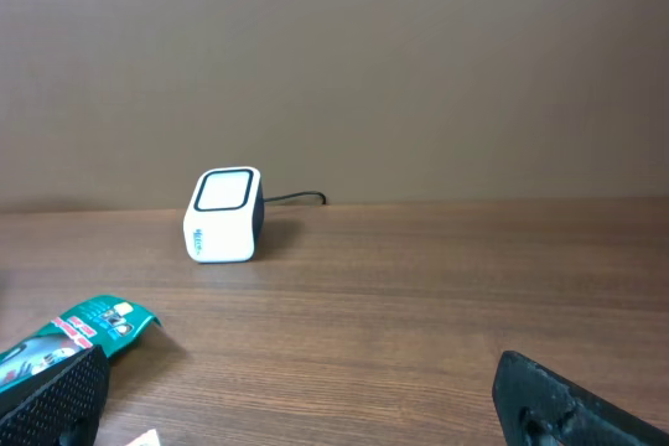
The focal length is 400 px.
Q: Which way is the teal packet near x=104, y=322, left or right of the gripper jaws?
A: left
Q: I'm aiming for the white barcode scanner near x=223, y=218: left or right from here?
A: left
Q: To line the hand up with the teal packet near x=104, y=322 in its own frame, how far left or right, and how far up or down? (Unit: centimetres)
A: 18.3 cm left and 16.7 cm down
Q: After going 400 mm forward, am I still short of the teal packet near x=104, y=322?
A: no
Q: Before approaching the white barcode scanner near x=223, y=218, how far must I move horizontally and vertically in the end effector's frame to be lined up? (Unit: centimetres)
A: 9.8 cm left and 13.2 cm down
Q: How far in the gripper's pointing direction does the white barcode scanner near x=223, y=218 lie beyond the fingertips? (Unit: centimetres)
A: 38.1 cm
